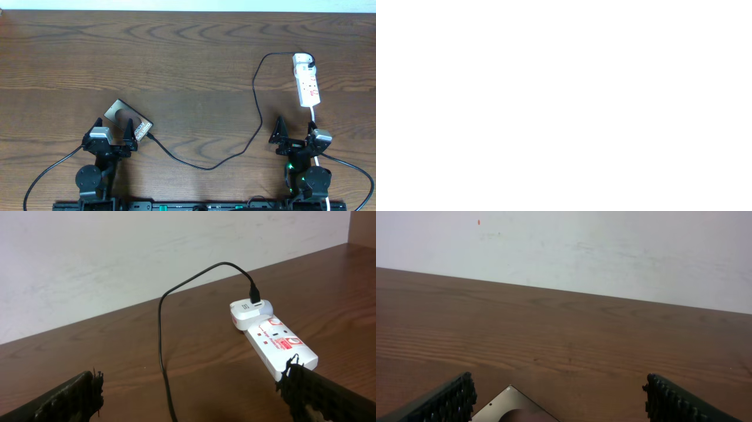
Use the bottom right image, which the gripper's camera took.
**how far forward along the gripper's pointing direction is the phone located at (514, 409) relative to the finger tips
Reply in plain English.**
Measured along the approach axis, the fingertips are short of the phone located at (514, 409) by 0.099 m.

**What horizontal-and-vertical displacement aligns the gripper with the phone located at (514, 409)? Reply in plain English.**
To face the phone located at (514, 409) head-on, the hand should translate 0.066 m left and 0.147 m down.

